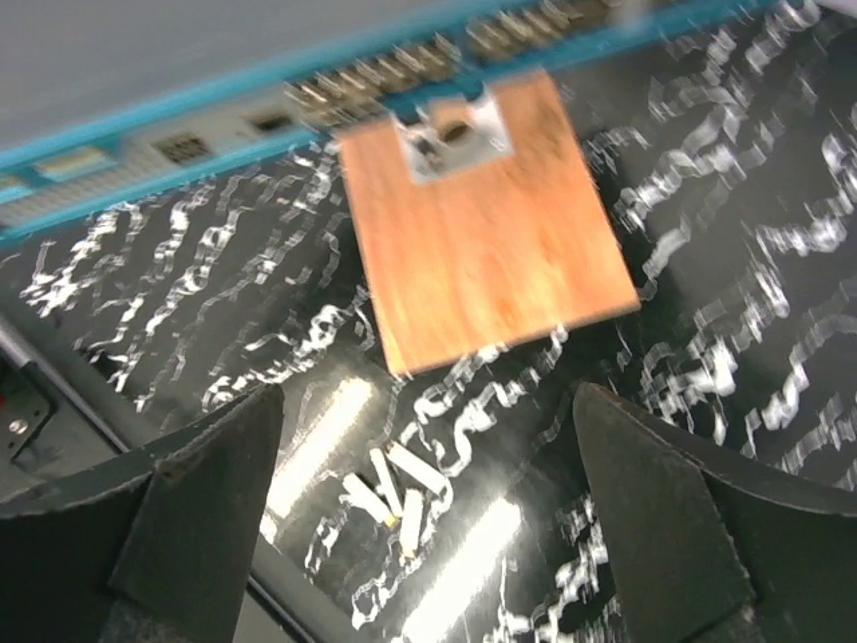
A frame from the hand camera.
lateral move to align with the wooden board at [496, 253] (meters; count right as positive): +0.059
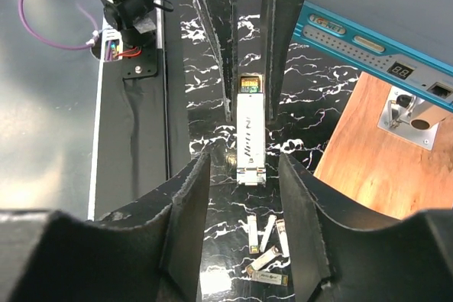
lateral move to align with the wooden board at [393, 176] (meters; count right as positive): +0.249
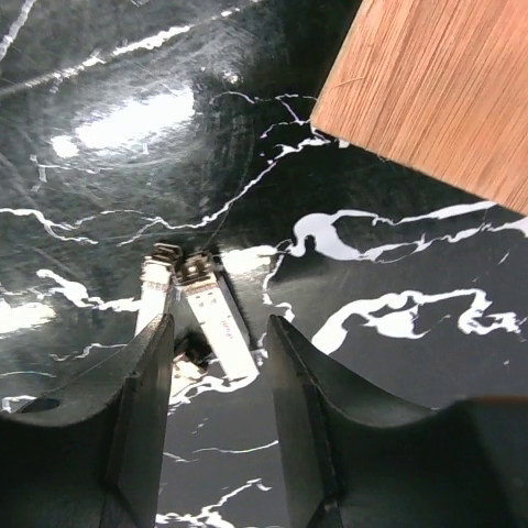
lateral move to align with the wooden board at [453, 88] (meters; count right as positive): +0.064
